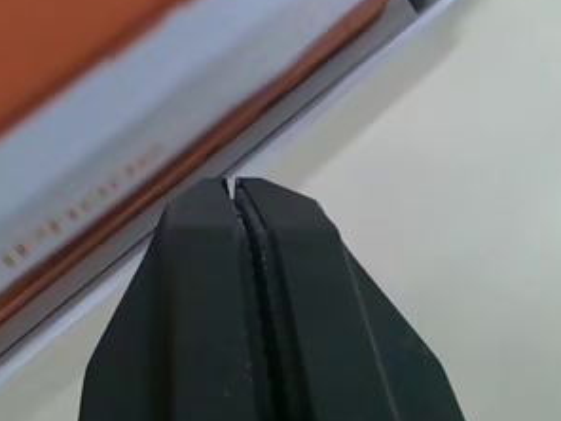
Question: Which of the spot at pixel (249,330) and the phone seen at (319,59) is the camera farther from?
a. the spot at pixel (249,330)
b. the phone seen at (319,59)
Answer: b.

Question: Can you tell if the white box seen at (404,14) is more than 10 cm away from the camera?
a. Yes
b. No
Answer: a.

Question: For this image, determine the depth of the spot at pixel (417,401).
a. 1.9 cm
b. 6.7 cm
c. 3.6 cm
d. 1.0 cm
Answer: b.

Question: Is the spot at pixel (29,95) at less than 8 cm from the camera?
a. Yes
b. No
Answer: b.

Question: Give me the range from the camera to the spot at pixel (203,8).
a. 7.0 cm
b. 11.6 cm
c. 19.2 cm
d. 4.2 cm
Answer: b.

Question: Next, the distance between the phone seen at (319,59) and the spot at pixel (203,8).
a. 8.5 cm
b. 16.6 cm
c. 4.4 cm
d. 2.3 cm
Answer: c.

